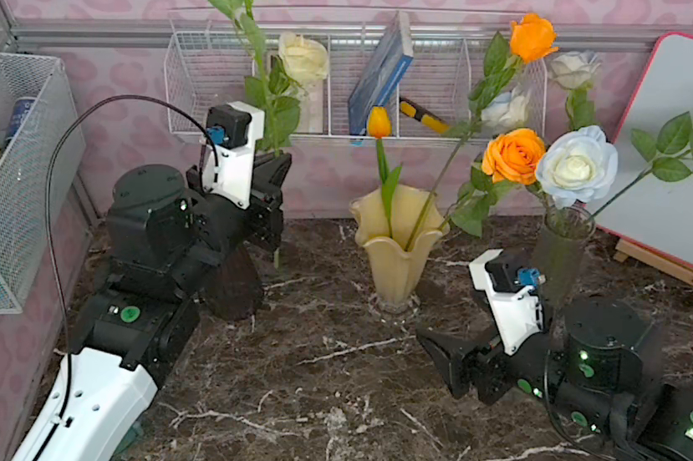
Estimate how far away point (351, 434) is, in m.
0.94
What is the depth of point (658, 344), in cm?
47.1
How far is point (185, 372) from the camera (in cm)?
101.3
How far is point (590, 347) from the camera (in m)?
0.47
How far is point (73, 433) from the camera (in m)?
0.45
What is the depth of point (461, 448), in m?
0.93
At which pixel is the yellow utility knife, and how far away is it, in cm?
(413, 108), 99.7 cm
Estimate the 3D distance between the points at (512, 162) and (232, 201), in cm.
33.8
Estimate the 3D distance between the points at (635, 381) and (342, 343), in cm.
61.7
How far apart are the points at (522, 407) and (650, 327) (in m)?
0.52
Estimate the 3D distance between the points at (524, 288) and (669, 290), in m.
0.69
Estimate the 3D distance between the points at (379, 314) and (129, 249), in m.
0.62
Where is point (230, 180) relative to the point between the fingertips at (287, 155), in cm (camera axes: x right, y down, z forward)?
-4.3, 3.9, -8.9
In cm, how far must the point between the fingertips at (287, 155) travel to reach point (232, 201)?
10.8
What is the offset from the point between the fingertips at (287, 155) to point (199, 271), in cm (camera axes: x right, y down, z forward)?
-6.6, 12.4, -11.3
